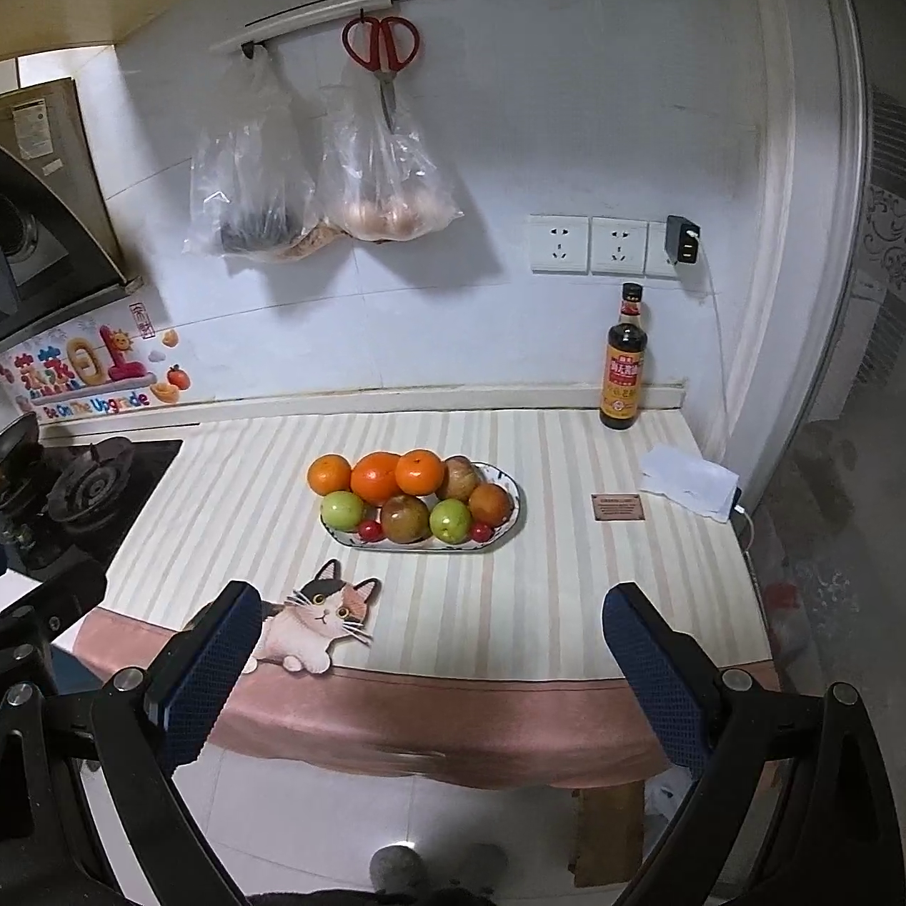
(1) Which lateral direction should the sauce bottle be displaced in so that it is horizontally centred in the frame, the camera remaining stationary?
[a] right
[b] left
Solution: b
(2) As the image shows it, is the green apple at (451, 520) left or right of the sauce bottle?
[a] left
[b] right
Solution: a
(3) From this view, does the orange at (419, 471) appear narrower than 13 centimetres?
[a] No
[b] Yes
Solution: b
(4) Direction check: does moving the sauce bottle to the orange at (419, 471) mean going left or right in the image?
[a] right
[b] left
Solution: b
